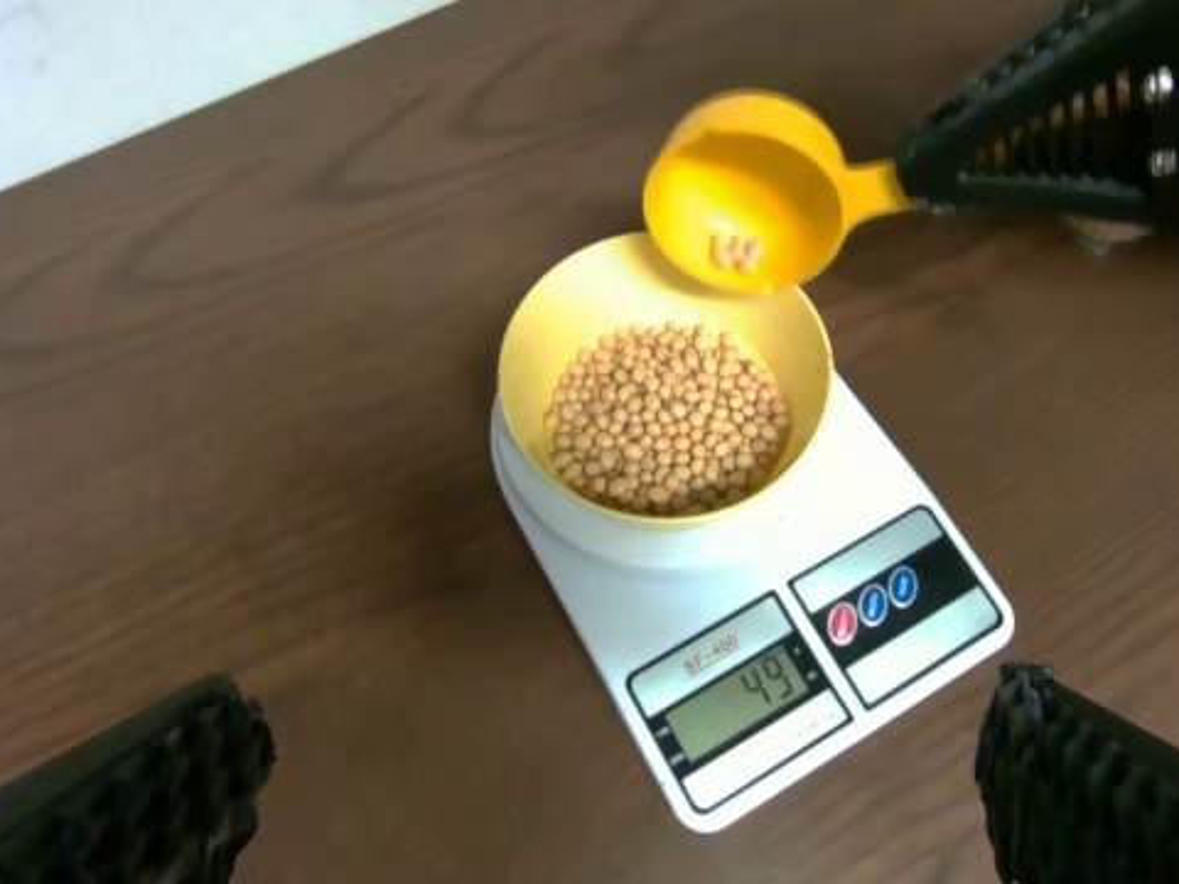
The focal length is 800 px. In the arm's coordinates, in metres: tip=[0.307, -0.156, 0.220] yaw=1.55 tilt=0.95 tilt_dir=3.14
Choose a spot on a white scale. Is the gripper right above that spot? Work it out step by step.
White scale: at (782, 622)
Spot straight below the gripper: (636, 826)
Gap right in the picture: about 0.057 m
Gap up in the picture: about 0.070 m
Picture right, in the arm's axes = (cos(yaw), sin(yaw)) = (cos(1.55), sin(1.55)) = (0.021, 1.000)
Picture up, in the arm's axes = (-sin(yaw), cos(yaw)) = (-1.000, 0.021)
Move = gap right * picture right + gap up * picture up = 0.057 * (0.021, 1.000) + 0.070 * (-1.000, 0.021) = (-0.069, 0.058) m
Target = tip + move = (0.307, -0.156) + (-0.069, 0.058) = (0.238, -0.098) m
Distance to move = sqrt((-0.069)^2 + 0.058^2) = 0.090 m
Lined up (within 0.02 m)? 0.090 >= 0.02, so no
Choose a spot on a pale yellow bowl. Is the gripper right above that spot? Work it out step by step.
Pale yellow bowl: at (612, 286)
Spot straight below the gripper: (636, 826)
Gap right in the picture: about -0.008 m
Gap up in the picture: about 0.193 m
Picture right, in the arm's axes = (cos(yaw), sin(yaw)) = (cos(1.55), sin(1.55)) = (0.021, 1.000)
Picture up, in the arm's axes = (-sin(yaw), cos(yaw)) = (-1.000, 0.021)
Move = gap right * picture right + gap up * picture up = -0.008 * (0.021, 1.000) + 0.193 * (-1.000, 0.021) = (-0.193, -0.004) m
Target = tip + move = (0.307, -0.156) + (-0.193, -0.004) = (0.114, -0.160) m
Distance to move = sqrt((-0.193)^2 + (-0.004)^2) = 0.193 m
Lined up (within 0.02 m)? 0.193 >= 0.02, so no
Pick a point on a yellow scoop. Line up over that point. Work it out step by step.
Yellow scoop: at (755, 195)
Spot straight below the gripper: (636, 826)
Gap right in the picture: about 0.040 m
Gap up in the picture: about 0.177 m
Picture right, in the arm's axes = (cos(yaw), sin(yaw)) = (cos(1.55), sin(1.55)) = (0.021, 1.000)
Picture up, in the arm's axes = (-sin(yaw), cos(yaw)) = (-1.000, 0.021)
Move = gap right * picture right + gap up * picture up = 0.040 * (0.021, 1.000) + 0.177 * (-1.000, 0.021) = (-0.176, 0.044) m
Target = tip + move = (0.307, -0.156) + (-0.176, 0.044) = (0.131, -0.112) m
Distance to move = sqrt((-0.176)^2 + 0.044^2) = 0.181 m
Already lined up (within 0.02 m)? 0.181 >= 0.02, so no
